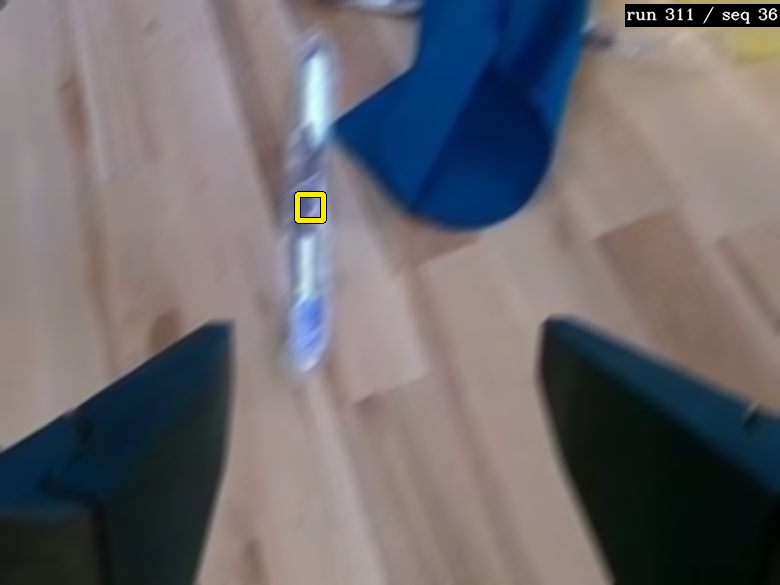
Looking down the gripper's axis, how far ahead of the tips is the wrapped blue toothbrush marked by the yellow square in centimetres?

The forward offset of the wrapped blue toothbrush marked by the yellow square from the gripper's fingertips along the tool axis is 22.9 cm.

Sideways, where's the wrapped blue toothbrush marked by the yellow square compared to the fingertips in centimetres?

To be in line with the wrapped blue toothbrush marked by the yellow square, the fingertips should slide 2.1 cm left.

